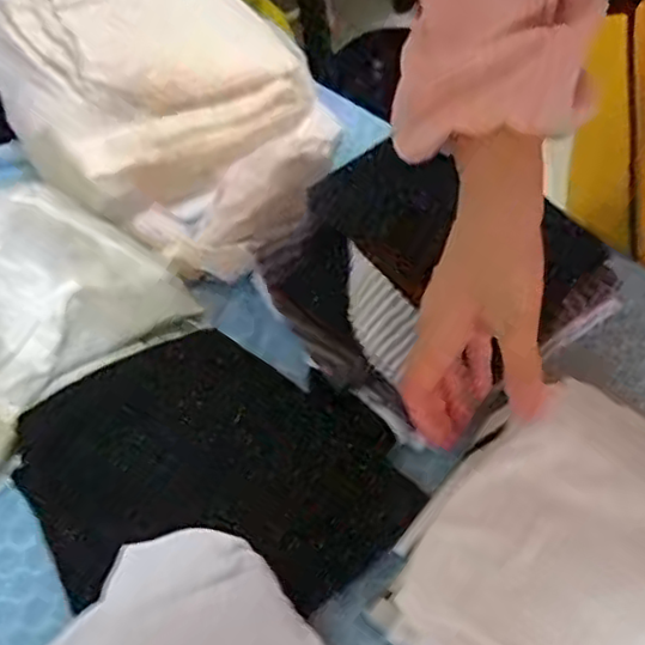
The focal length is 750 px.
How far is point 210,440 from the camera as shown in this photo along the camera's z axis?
52.2 cm

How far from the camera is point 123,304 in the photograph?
56.6 centimetres

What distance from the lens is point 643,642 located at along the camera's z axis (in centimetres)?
34.4

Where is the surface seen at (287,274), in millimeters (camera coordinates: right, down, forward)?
(-24, -30, 553)

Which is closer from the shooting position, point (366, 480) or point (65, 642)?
point (65, 642)

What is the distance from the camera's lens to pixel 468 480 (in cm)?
42.0

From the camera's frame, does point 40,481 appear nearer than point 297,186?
Yes

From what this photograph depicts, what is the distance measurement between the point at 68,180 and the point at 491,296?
0.386m

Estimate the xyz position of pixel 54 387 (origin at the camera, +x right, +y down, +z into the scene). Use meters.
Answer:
(-0.181, 0.047, 0.525)

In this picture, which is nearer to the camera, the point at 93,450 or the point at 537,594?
the point at 537,594

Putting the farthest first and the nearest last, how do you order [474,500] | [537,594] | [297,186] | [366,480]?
[297,186]
[366,480]
[474,500]
[537,594]

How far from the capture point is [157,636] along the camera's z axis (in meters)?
0.398

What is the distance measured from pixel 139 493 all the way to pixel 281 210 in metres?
0.246

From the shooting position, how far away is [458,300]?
0.385 m

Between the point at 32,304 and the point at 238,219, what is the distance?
0.538 ft

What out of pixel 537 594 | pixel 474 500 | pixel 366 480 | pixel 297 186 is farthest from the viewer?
pixel 297 186

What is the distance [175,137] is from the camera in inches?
24.35

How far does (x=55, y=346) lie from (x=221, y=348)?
116 millimetres

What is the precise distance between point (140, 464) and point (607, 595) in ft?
1.025

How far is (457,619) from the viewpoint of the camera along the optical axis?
0.350 metres

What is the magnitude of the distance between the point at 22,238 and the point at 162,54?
175 mm

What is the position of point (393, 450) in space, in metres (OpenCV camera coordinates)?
(0.047, 0.086, 0.489)

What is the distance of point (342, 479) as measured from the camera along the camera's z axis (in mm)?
494
